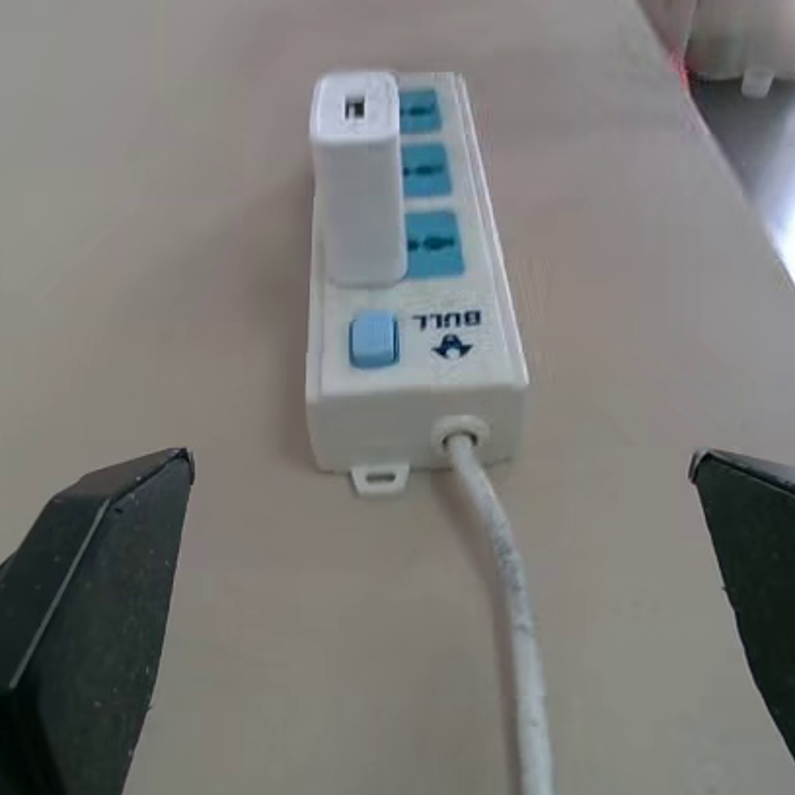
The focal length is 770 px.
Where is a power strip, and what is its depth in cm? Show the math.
Location: (417, 355)
Edge pixels: (310, 283), (507, 283)
Size in pixels = 507 - 310 = 197 px
Physical size: about 5.5 cm
Depth = focal length * physical size / size in pixels = 770 * 5.5 / 197 = 21.5 cm
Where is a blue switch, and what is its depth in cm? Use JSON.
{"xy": [375, 328], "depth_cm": 19.8}
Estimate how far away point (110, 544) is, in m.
0.074
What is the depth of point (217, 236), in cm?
28.2
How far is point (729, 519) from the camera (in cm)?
9.4
